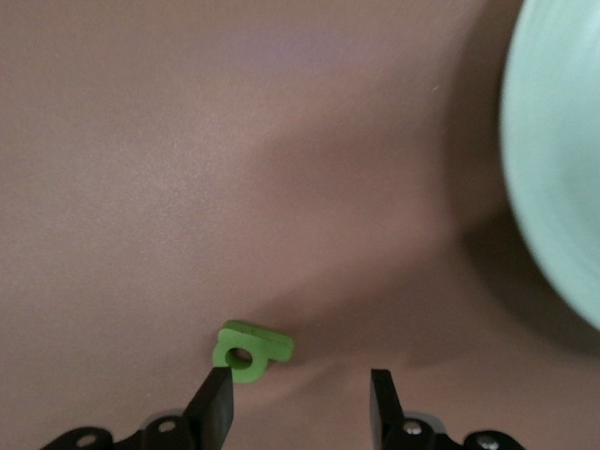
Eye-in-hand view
Is the green plate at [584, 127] left or right of the robot hand?
right
My camera shows the green plate; should I move up or down in this frame to point straight at it?
up
From the camera, how far is the green plate? Say it as you would aloud.
six inches
